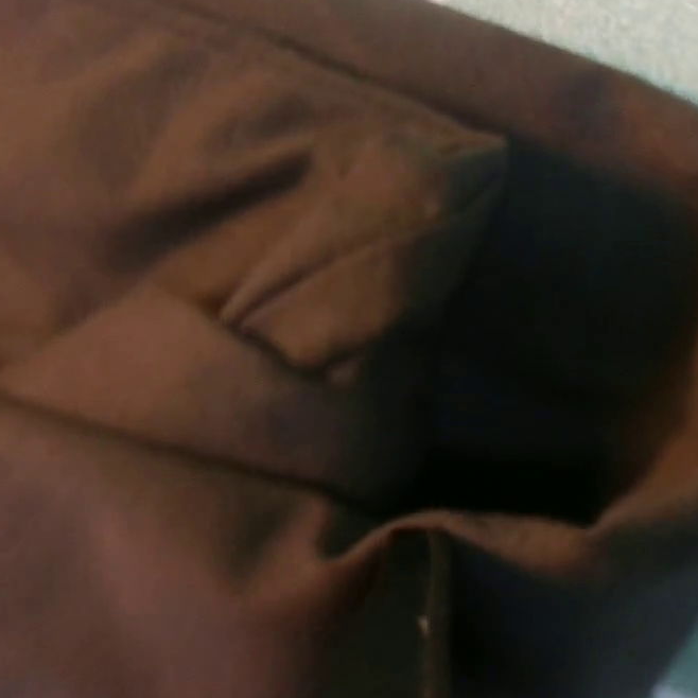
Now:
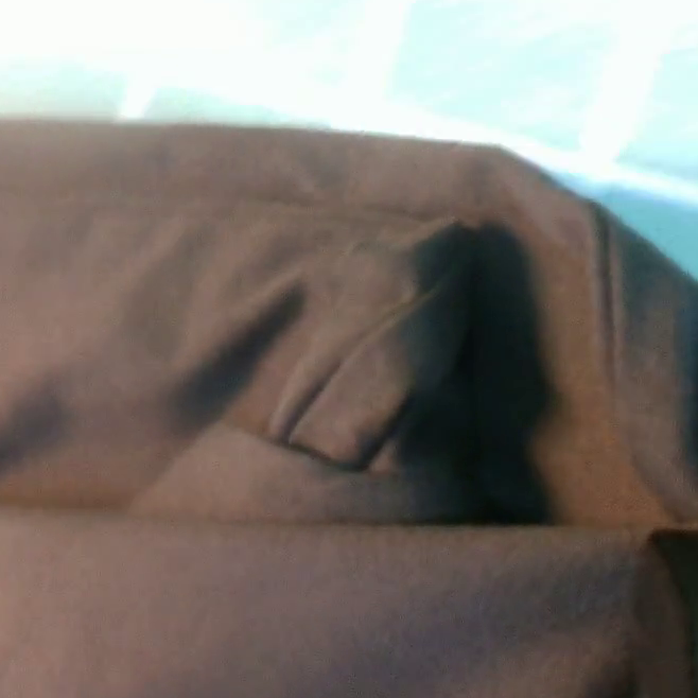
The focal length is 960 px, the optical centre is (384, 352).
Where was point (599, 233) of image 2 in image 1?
moved
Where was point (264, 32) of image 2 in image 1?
out of view
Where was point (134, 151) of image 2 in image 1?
out of view
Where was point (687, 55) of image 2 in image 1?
out of view
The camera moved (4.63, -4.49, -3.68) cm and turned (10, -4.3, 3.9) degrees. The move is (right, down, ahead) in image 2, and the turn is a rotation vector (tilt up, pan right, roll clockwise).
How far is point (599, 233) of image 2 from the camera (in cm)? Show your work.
Match in image 1: it moved, so can't triangulate
Depth by eye ~ 14.8 cm
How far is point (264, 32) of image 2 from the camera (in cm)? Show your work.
Match in image 1: out of view, so can't triangulate
Depth by eye ~ 18.6 cm
